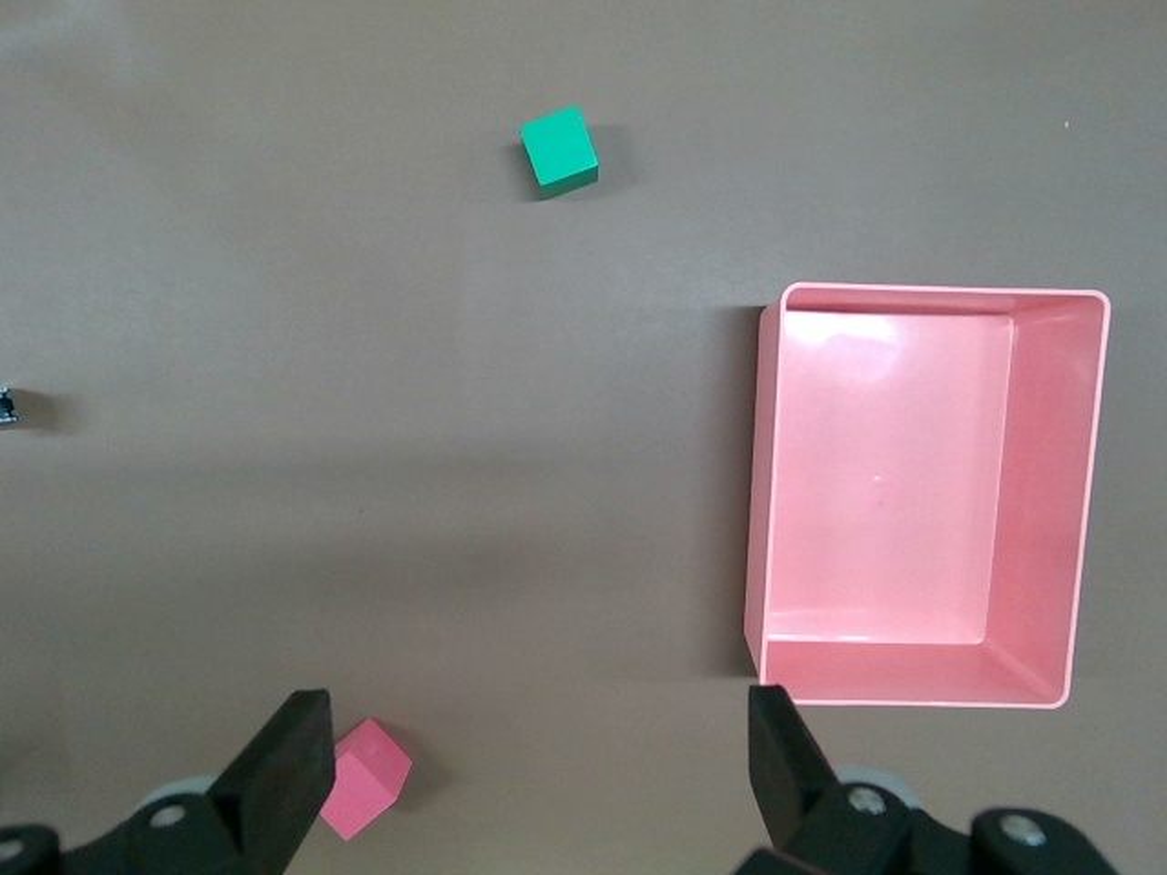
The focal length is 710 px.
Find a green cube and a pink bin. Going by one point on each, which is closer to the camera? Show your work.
Green cube: at (557, 141), depth ≈ 54.1 cm
Pink bin: at (925, 429), depth ≈ 61.2 cm
Depths: 54.1 < 61.2
Answer: green cube
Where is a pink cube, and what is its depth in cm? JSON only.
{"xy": [371, 761], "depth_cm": 59.9}
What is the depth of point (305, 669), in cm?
64.4
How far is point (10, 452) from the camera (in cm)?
62.0
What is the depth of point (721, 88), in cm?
58.1
